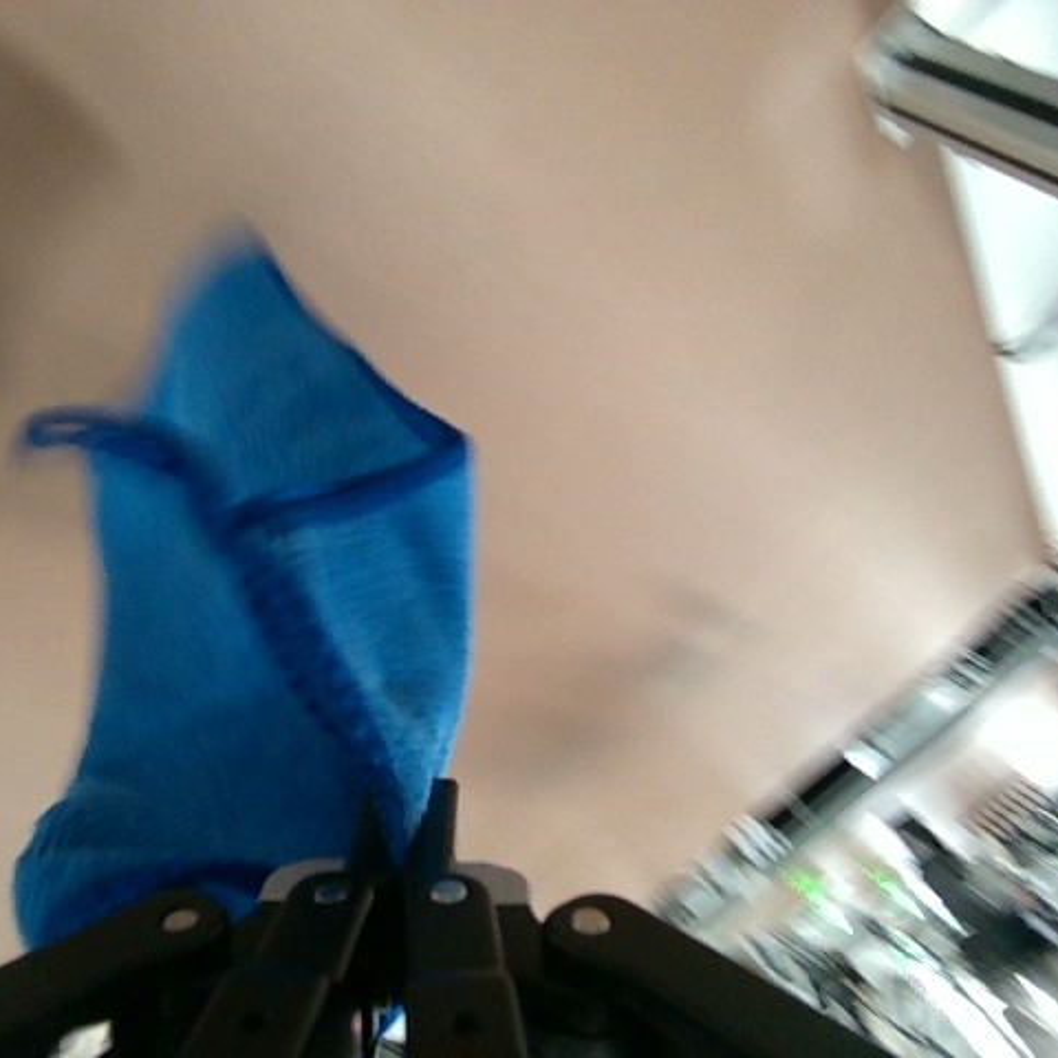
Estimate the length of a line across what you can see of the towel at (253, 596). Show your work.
Actual span ≈ 9.3 cm
Endpoints: (103, 594), (467, 601)
Span in the image = √((467 − 103)² + (601 − 594)²) = 364 px
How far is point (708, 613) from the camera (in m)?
0.794
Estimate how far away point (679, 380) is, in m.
0.567
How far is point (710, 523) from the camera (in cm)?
70.4
